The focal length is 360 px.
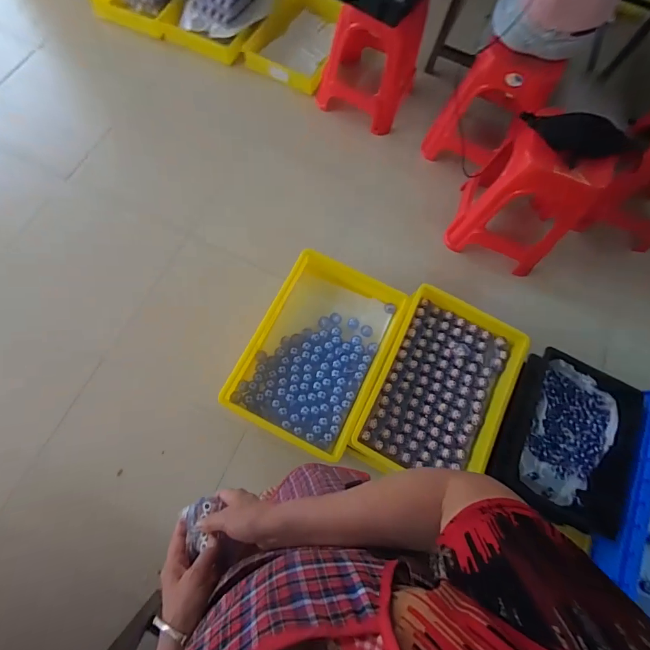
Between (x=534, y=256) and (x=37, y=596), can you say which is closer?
(x=37, y=596)

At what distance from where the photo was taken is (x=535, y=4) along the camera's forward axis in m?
1.182

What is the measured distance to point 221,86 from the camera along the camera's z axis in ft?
5.885

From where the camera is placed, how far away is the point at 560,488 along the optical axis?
43.71 inches

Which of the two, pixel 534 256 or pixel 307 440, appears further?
pixel 534 256

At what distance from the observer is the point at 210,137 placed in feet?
5.673

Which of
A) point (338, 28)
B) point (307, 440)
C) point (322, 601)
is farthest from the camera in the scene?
point (338, 28)

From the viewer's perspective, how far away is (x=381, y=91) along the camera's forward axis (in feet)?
5.483

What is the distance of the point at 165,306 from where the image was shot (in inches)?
65.23

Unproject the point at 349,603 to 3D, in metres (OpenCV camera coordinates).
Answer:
(0.014, 0.176, 0.230)

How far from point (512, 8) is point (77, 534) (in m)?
2.431

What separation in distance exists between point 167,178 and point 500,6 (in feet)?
4.807

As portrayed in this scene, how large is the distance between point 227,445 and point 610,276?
6.489ft

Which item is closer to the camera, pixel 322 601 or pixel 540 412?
pixel 322 601

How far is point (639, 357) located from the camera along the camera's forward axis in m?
1.655

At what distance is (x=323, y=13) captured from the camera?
6.689 feet

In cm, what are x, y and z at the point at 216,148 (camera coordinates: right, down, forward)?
(-53.6, -85.8, 174.2)

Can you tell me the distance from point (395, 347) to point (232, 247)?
3.530 ft

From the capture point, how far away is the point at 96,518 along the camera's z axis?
4.437ft

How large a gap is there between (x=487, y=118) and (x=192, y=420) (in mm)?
1928

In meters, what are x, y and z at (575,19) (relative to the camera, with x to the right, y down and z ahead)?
(0.808, -0.997, 1.223)

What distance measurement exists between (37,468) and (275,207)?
151.6 cm

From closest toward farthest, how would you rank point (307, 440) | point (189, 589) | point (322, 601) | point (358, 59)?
1. point (322, 601)
2. point (189, 589)
3. point (307, 440)
4. point (358, 59)
